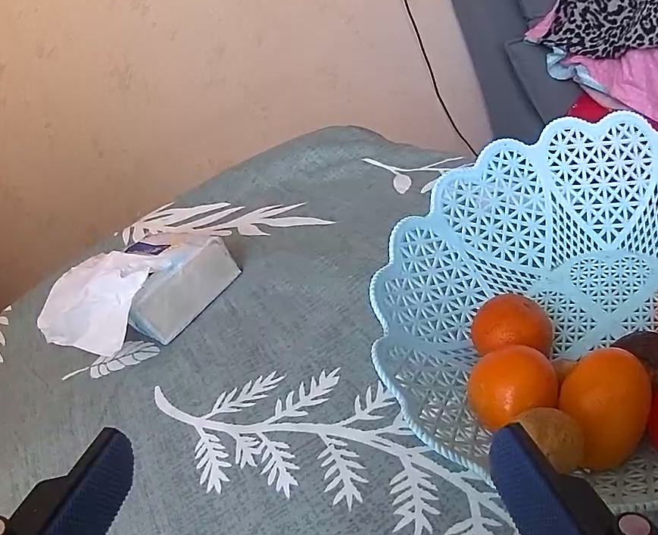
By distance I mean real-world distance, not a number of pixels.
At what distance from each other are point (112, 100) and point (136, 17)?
232 millimetres

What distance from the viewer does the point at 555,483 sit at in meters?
0.08

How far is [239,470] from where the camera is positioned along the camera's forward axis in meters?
0.22

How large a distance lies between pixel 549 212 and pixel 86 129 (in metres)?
1.14

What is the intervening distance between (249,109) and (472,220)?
1100 millimetres

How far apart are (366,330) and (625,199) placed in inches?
6.88

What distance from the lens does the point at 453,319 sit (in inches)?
9.11

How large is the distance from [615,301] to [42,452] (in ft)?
1.27

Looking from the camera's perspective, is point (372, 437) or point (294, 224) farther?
point (294, 224)

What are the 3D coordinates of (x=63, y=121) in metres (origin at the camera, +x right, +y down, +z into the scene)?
(-0.669, -0.384, 1.014)

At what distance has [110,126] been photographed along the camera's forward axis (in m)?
1.08

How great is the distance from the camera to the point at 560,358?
200 mm

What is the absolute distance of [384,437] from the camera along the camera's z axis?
0.21 meters

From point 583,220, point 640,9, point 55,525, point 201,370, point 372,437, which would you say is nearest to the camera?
point 55,525

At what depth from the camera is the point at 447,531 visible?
0.524 ft

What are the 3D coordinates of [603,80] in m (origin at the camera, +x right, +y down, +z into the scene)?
(0.804, -0.557, 1.118)

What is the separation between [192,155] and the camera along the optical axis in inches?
47.33

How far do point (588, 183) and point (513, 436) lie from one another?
0.653 ft

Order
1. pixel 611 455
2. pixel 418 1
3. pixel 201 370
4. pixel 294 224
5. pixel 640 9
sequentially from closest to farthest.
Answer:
pixel 611 455, pixel 201 370, pixel 294 224, pixel 640 9, pixel 418 1

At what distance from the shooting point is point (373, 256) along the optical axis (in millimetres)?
336

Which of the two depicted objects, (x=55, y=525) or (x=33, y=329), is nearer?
(x=55, y=525)

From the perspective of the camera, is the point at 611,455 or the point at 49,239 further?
the point at 49,239

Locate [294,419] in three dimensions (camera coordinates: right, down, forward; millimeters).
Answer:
(-18, 81, 240)
